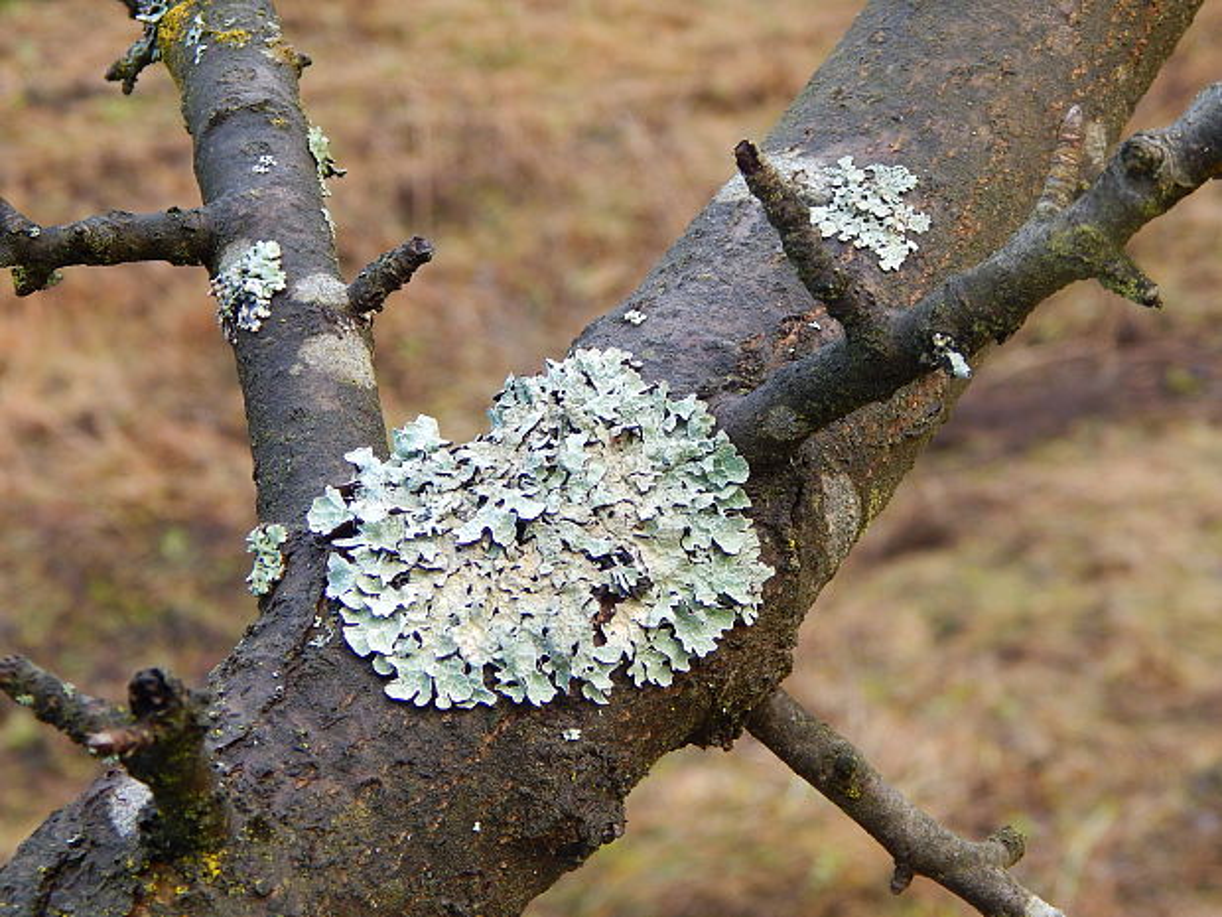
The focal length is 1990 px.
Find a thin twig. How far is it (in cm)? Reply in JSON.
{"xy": [1063, 166], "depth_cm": 35.2}
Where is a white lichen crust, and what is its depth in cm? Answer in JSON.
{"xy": [544, 543], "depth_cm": 37.4}
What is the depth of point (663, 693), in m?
0.371
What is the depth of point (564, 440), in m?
0.388
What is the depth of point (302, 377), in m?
0.420
